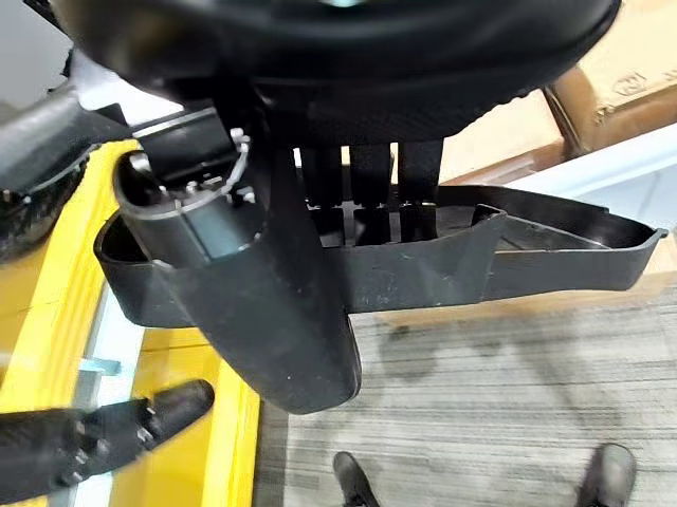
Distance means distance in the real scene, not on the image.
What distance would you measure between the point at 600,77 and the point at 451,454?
677mm

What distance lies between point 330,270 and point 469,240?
3.6 cm

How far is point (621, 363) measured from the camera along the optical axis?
1.843 feet

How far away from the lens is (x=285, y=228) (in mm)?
62

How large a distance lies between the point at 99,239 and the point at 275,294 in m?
0.07

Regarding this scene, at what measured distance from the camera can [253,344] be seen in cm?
7.2

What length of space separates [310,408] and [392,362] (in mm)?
737

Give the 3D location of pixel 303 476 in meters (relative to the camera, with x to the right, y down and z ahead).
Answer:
(-0.087, 0.546, 0.811)

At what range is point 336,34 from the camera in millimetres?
42

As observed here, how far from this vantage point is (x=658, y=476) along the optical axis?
48.9 centimetres

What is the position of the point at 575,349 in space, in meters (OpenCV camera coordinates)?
(0.451, 0.164, 0.603)

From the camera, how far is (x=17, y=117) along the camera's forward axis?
7.0 centimetres

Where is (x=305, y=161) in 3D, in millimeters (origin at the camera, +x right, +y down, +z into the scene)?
(-10, -31, 99)

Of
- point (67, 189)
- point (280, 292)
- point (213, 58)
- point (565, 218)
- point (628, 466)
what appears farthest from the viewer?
point (628, 466)

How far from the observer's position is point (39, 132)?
6.8cm

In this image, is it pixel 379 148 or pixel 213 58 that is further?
pixel 379 148

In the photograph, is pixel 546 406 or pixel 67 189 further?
pixel 546 406

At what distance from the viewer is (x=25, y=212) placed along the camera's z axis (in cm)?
9.0

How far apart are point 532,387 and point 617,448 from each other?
0.479 ft

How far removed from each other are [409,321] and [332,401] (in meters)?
0.71

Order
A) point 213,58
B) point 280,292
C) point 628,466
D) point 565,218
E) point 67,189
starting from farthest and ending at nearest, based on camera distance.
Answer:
point 628,466 → point 565,218 → point 67,189 → point 280,292 → point 213,58

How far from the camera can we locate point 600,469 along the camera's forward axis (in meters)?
0.53
